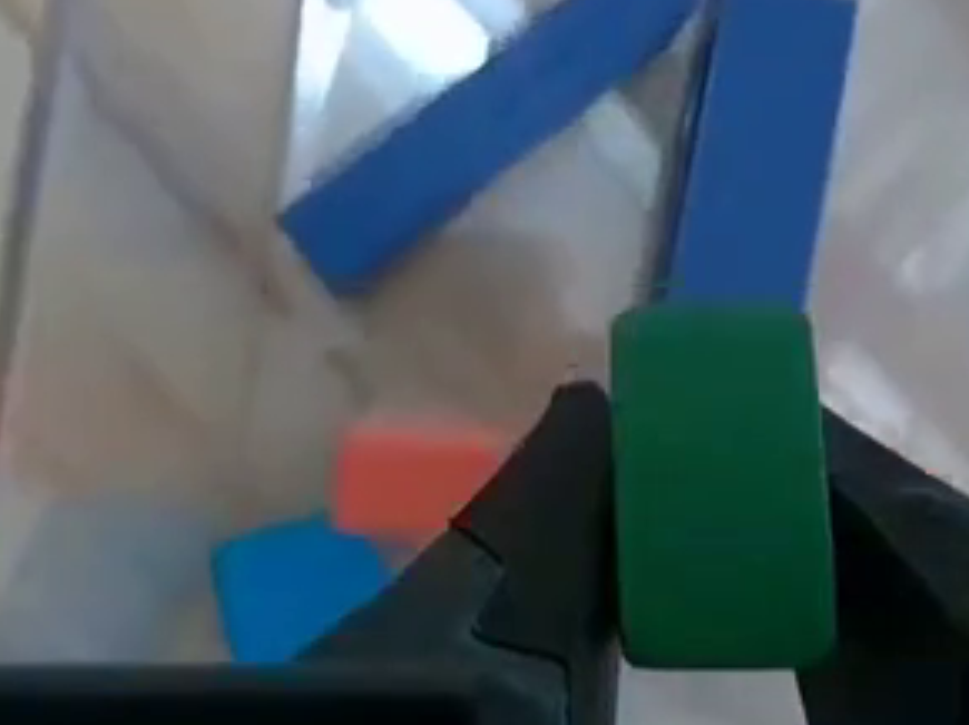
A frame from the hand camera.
I'm about to grab the short green block. How wide is it (centimetres)? Leave out the unit.
=> 1.5
real length of the short green block (centimetres)? Leave out the unit.
=> 2.5
Tell me the distance from the viewpoint to the short green block. Give it in centimetres. Leave out the unit.
=> 7.9
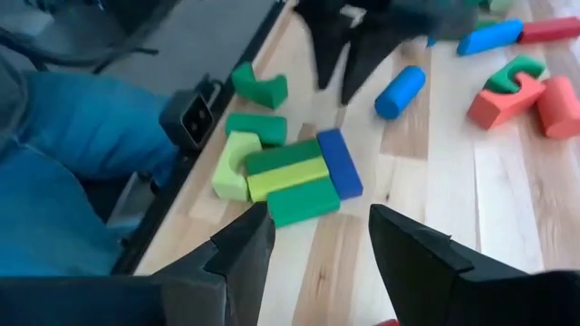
I'm about to grab the blue cylinder. How wide is it (centimetres)? Leave out the unit.
=> 3.0
real length of the blue cylinder (centimetres)? Leave out the unit.
=> 7.1
Tell me the distance from the viewpoint to the blue cylinder. Give it in centimetres. Leave out the unit.
=> 30.7
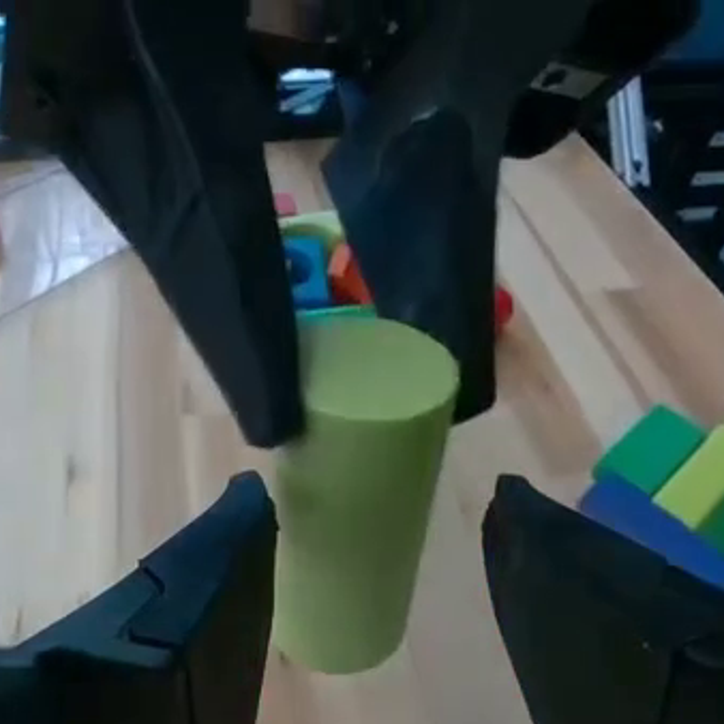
I'm about to grab the light green cylinder block. How wide is it (centimetres)? Leave out the unit.
=> 2.5
Tell me the distance from the viewpoint to the light green cylinder block. Give it in centimetres. Leave out the unit.
=> 10.4
